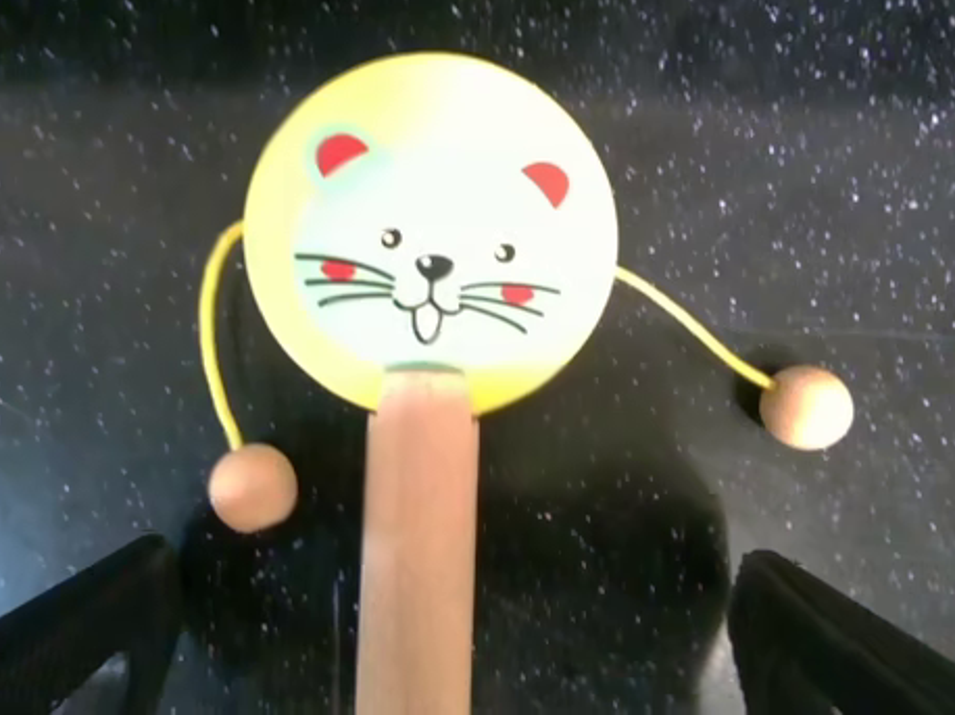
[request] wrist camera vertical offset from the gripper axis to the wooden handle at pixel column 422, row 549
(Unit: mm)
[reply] 11 mm up
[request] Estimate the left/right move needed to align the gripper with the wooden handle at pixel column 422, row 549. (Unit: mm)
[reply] 5 mm to the left
